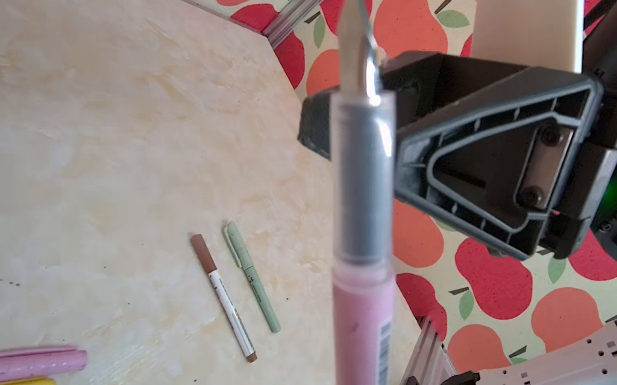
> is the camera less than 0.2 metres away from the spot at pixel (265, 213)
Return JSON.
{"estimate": false}
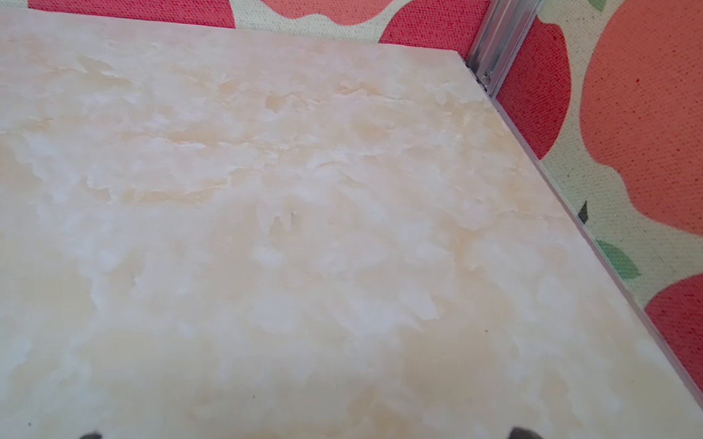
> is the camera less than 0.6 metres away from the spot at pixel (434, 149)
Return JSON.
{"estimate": true}
